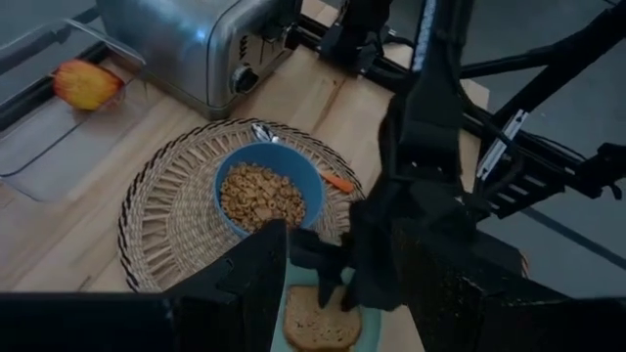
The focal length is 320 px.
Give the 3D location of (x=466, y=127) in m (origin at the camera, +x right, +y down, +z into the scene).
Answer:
(0.343, -0.116, 0.716)

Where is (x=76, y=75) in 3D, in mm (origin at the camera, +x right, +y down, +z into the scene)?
(-342, -148, 450)

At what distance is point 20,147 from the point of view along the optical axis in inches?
17.63

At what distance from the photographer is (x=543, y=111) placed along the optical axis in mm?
2282

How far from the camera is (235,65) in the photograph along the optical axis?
489 mm

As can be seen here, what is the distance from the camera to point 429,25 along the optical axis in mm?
311

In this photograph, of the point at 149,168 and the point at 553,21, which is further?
the point at 553,21

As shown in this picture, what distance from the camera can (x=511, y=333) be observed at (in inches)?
2.06

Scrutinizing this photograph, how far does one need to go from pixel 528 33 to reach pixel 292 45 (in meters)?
3.09

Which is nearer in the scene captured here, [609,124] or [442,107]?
[442,107]

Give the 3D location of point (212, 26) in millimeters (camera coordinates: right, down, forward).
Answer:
(-138, -206, 426)

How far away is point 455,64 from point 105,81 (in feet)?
1.57

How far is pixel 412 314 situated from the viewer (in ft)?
0.29

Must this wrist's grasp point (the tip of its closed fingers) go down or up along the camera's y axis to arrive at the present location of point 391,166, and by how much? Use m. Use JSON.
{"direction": "up", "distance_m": 0.031}

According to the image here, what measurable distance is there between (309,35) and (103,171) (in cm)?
50.5

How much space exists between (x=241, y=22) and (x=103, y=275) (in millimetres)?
384

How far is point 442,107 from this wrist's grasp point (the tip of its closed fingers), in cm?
25.3

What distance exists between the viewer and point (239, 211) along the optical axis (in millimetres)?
434

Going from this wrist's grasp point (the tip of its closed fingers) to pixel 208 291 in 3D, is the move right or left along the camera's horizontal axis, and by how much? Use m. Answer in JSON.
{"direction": "left", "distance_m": 0.030}

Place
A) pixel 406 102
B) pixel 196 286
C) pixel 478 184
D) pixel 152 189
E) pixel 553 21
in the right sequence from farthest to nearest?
1. pixel 553 21
2. pixel 478 184
3. pixel 152 189
4. pixel 406 102
5. pixel 196 286

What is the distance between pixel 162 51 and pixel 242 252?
0.51 meters

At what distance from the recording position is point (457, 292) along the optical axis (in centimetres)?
6.8

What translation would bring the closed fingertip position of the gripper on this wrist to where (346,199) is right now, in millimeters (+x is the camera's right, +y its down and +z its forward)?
(44, 17, 433)

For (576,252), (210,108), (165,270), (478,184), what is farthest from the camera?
(576,252)

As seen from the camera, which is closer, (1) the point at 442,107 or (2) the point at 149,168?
(1) the point at 442,107

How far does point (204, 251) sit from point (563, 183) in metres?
0.77

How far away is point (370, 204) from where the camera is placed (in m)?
0.35
